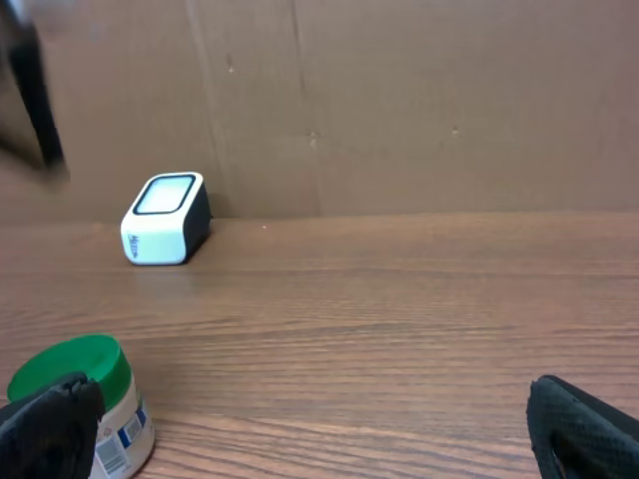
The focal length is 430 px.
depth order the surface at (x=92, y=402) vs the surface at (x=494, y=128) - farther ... the surface at (x=494, y=128)
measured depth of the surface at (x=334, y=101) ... 23 inches
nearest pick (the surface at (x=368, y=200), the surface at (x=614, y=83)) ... the surface at (x=614, y=83)
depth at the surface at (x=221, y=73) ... 23 inches
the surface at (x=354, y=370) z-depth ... 14 inches
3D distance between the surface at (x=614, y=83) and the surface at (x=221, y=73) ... 19 inches
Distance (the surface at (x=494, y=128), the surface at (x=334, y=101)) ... 8 inches
